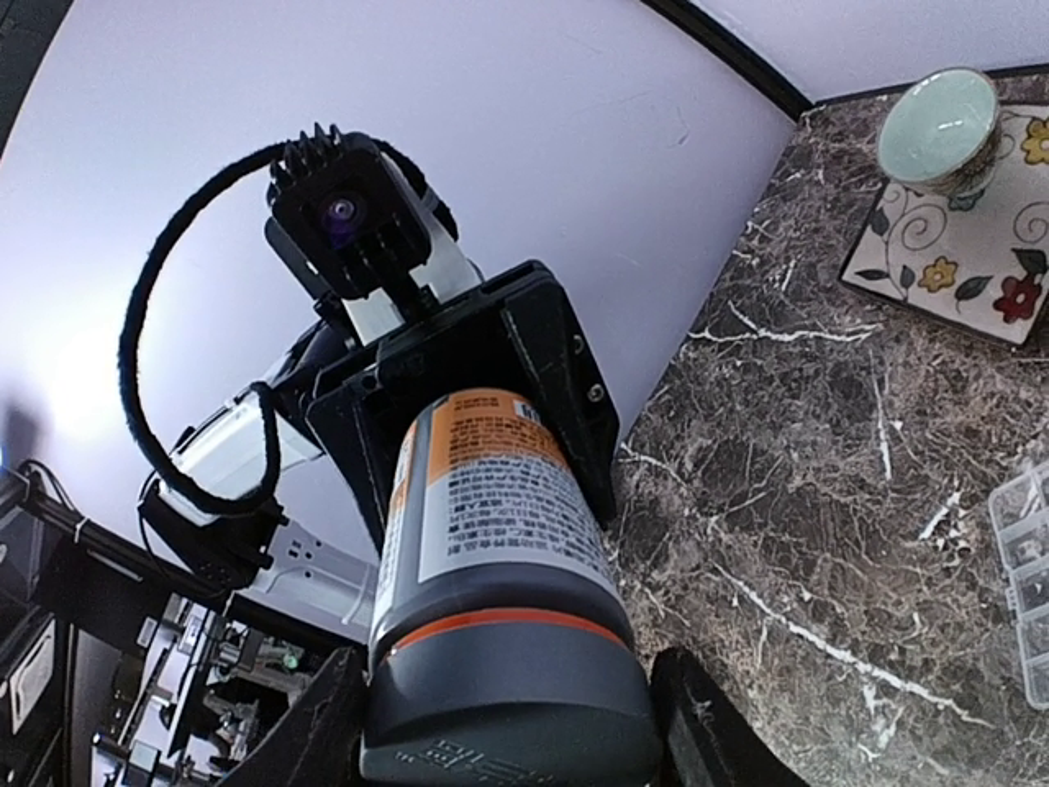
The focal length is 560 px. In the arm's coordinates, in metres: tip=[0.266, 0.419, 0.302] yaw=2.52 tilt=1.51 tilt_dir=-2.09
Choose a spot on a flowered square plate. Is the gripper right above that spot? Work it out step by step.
Flowered square plate: at (959, 261)
Where the gripper would land: (511, 680)
Offset right in the picture ≈ 0.181 m
Offset up in the picture ≈ 0.270 m
Picture right, in the arm's axes = (cos(yaw), sin(yaw)) = (cos(2.52), sin(2.52)) = (-0.813, 0.582)
Picture up, in the arm's axes = (-sin(yaw), cos(yaw)) = (-0.582, -0.813)
Move = offset right × picture right + offset up × picture up = 0.181 × (-0.813, 0.582) + 0.270 × (-0.582, -0.813) = (-0.304, -0.114) m
New position = tip + move = (0.266, 0.419) + (-0.304, -0.114) = (-0.038, 0.305) m
Length of the move = √((-0.304)² + (-0.114)²) = 0.325 m
Lined up (within 0.02 m)? 0.325 ≥ 0.02, so no
